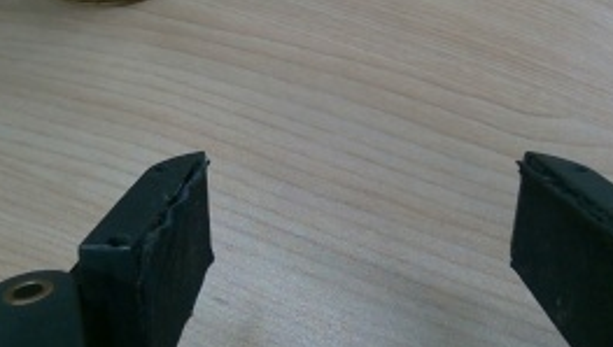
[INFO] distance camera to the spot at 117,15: 191 mm
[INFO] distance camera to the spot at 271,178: 151 mm
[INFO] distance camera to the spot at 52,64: 178 mm
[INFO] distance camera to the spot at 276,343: 126 mm
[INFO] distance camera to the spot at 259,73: 173 mm
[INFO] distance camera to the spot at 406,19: 187 mm
